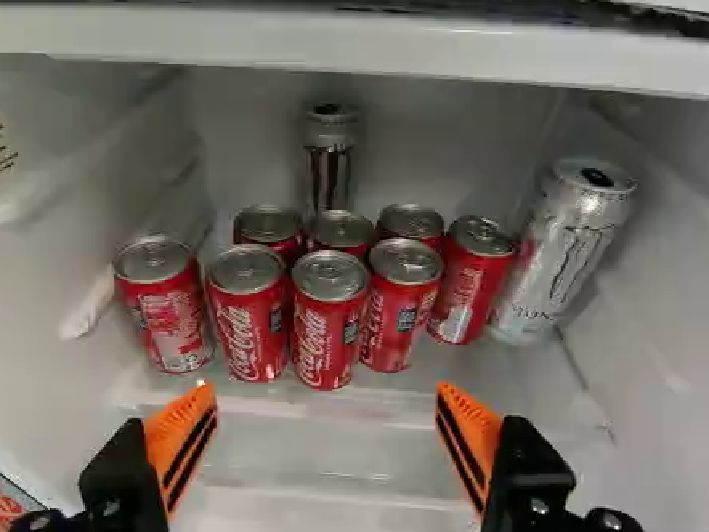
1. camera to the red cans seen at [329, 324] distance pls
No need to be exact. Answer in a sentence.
I'd say 258mm.
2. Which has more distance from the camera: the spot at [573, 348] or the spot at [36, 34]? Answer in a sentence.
I think the spot at [573, 348].
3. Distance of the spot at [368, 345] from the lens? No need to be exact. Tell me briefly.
312mm or so.
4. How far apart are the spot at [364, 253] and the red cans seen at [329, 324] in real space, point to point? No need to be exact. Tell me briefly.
74mm
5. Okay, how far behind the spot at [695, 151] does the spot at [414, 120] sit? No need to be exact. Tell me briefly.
Close to 163mm.
